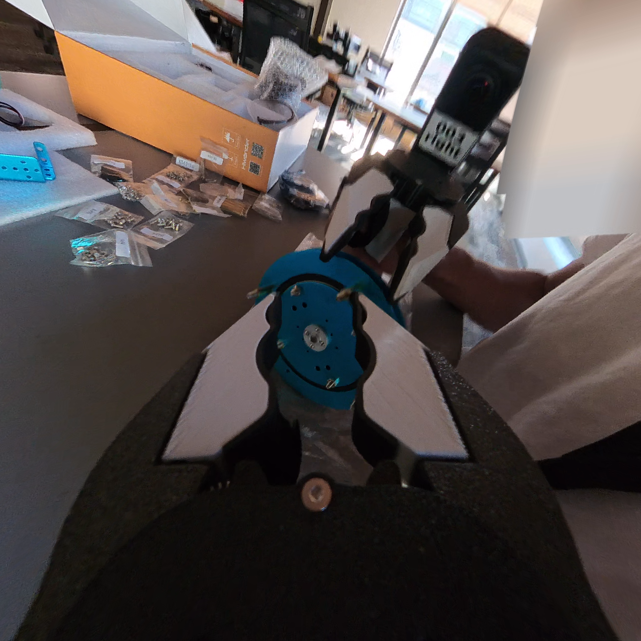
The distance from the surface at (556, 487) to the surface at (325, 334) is 153 millimeters.
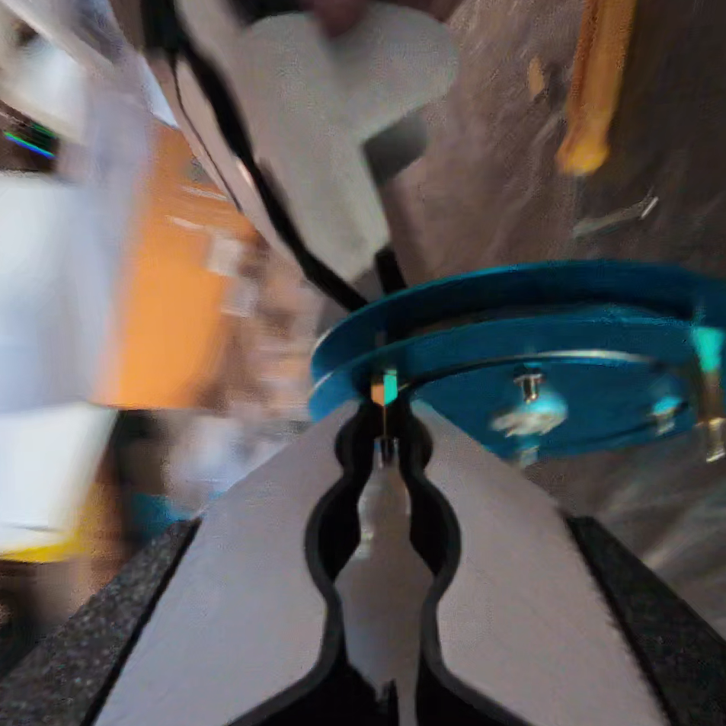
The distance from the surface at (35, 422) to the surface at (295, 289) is 307 millimeters.
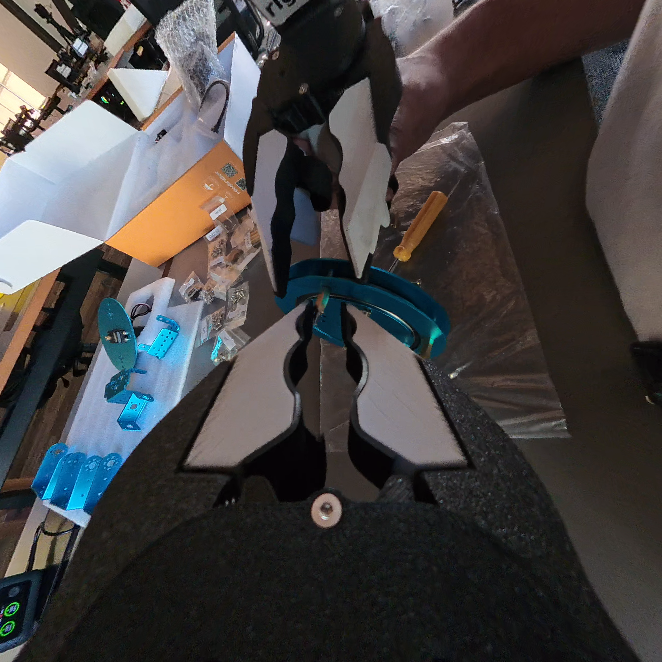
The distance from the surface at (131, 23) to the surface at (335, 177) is 2958 millimeters.
